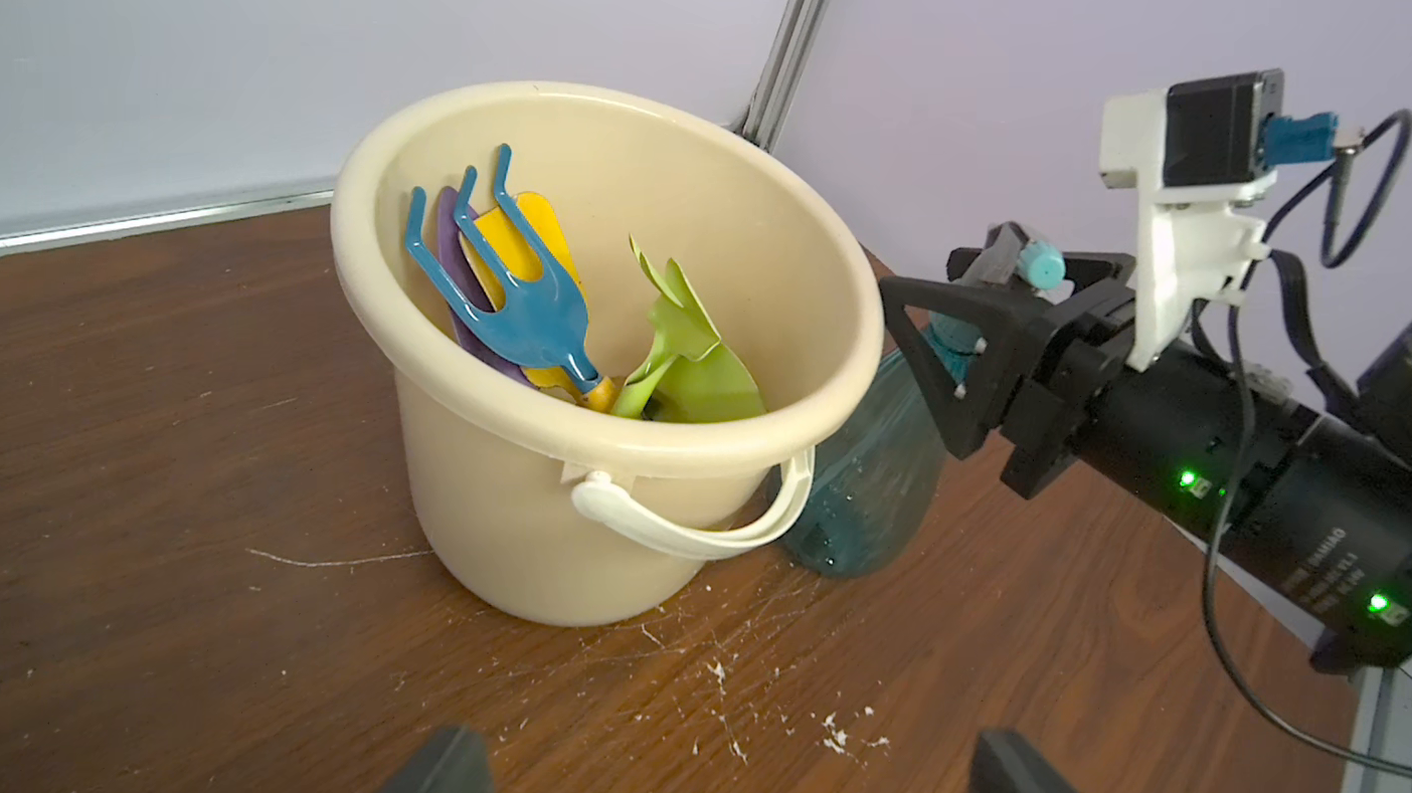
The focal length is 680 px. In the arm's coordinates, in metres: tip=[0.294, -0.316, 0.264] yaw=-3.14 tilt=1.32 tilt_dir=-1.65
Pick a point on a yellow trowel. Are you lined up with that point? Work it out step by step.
Yellow trowel: pixel (517, 252)
Where the gripper would land if it went straight down: below the picture
Gap right in the picture ≈ -0.067 m
Gap up in the picture ≈ 0.227 m
Picture right, in the arm's axes = (cos(yaw), sin(yaw)) = (cos(-3.14), sin(-3.14)) = (-1.000, -0.002)
Picture up, in the arm's axes = (-sin(yaw), cos(yaw)) = (0.002, -1.000)
Move = gap right × picture right + gap up × picture up = -0.067 × (-1.000, -0.002) + 0.227 × (0.002, -1.000) = (0.067, -0.227) m
Target = tip + move = (0.294, -0.316) + (0.067, -0.227) = (0.361, -0.543) m
Length of the move = √(0.067² + (-0.227)²) = 0.237 m
Lined up (within 0.02 m)? 0.237 ≥ 0.02, so no
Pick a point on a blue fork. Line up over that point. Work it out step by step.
Blue fork: pixel (527, 320)
Where the gripper would land if it went straight down: below the picture
Gap right in the picture ≈ -0.055 m
Gap up in the picture ≈ 0.200 m
Picture right, in the arm's axes = (cos(yaw), sin(yaw)) = (cos(-3.14), sin(-3.14)) = (-1.000, -0.002)
Picture up, in the arm's axes = (-sin(yaw), cos(yaw)) = (0.002, -1.000)
Move = gap right × picture right + gap up × picture up = -0.055 × (-1.000, -0.002) + 0.200 × (0.002, -1.000) = (0.055, -0.200) m
Target = tip + move = (0.294, -0.316) + (0.055, -0.200) = (0.349, -0.516) m
Length of the move = √(0.055² + (-0.200)²) = 0.207 m
Lined up before the move (within 0.02 m)? 0.207 ≥ 0.02, so no
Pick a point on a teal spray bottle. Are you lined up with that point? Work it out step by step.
Teal spray bottle: pixel (863, 494)
Where the gripper would land if it went straight down: below the picture
Gap right in the picture ≈ 0.133 m
Gap up in the picture ≈ 0.188 m
Picture right, in the arm's axes = (cos(yaw), sin(yaw)) = (cos(-3.14), sin(-3.14)) = (-1.000, -0.002)
Picture up, in the arm's axes = (-sin(yaw), cos(yaw)) = (0.002, -1.000)
Move = gap right × picture right + gap up × picture up = 0.133 × (-1.000, -0.002) + 0.188 × (0.002, -1.000) = (-0.133, -0.188) m
Target = tip + move = (0.294, -0.316) + (-0.133, -0.188) = (0.161, -0.504) m
Length of the move = √((-0.133)² + (-0.188)²) = 0.230 m
Lined up (within 0.02 m)? 0.230 ≥ 0.02, so no
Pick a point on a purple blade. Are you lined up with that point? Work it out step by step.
Purple blade: pixel (448, 225)
Where the gripper would land if it went straight down: below the picture
Gap right in the picture ≈ -0.093 m
Gap up in the picture ≈ 0.206 m
Picture right, in the arm's axes = (cos(yaw), sin(yaw)) = (cos(-3.14), sin(-3.14)) = (-1.000, -0.002)
Picture up, in the arm's axes = (-sin(yaw), cos(yaw)) = (0.002, -1.000)
Move = gap right × picture right + gap up × picture up = -0.093 × (-1.000, -0.002) + 0.206 × (0.002, -1.000) = (0.093, -0.206) m
Target = tip + move = (0.294, -0.316) + (0.093, -0.206) = (0.387, -0.522) m
Length of the move = √(0.093² + (-0.206)²) = 0.226 m
Lined up (within 0.02 m)? 0.226 ≥ 0.02, so no
